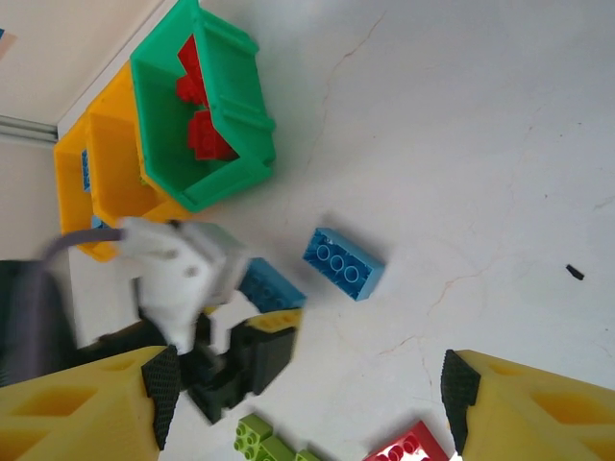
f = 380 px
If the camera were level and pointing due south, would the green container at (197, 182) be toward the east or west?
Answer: east
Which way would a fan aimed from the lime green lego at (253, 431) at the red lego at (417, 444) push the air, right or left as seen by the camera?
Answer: right
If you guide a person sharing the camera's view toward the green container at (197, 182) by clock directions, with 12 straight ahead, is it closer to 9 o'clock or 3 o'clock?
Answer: 9 o'clock
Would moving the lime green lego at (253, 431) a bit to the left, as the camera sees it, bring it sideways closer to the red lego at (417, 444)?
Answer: no
